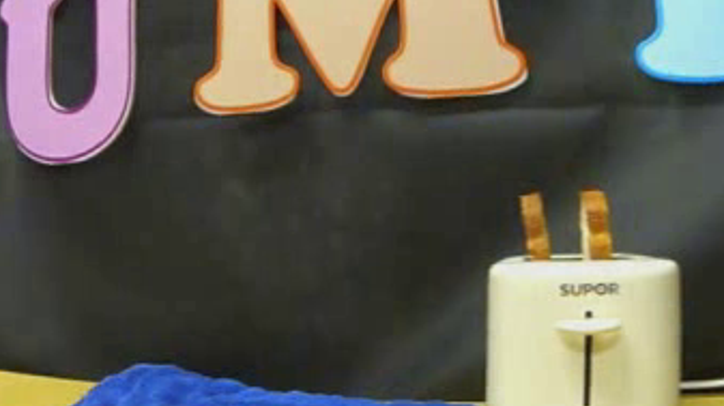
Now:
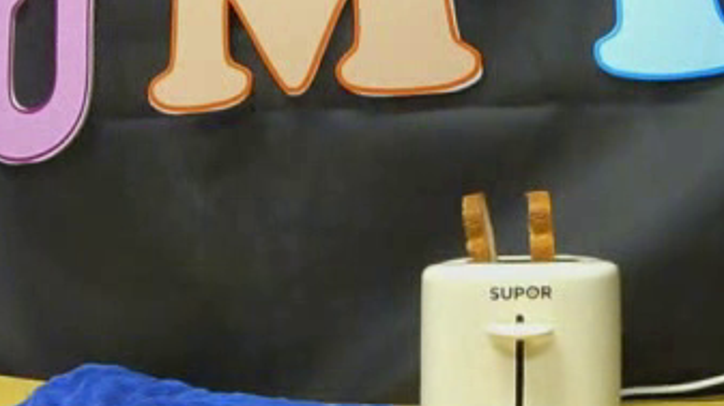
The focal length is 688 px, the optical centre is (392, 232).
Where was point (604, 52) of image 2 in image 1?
[646, 55]
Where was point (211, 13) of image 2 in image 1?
[257, 14]
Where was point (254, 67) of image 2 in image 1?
[301, 68]
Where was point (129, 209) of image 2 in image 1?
[173, 209]
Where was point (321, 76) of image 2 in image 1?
[368, 77]
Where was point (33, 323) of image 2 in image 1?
[74, 323]
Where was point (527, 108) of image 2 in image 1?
[572, 110]
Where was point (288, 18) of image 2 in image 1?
[335, 19]
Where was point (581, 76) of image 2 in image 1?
[624, 78]
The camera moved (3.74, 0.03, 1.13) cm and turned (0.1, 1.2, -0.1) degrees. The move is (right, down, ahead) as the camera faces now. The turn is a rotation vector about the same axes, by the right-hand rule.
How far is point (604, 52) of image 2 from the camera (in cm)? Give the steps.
Match in image 1: (646, 55)
Lens distortion: too large to triangulate
Depth: about 70.1 cm
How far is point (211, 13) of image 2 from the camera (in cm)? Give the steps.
Match in image 1: (257, 14)
Lens distortion: too large to triangulate
Depth: about 76.3 cm
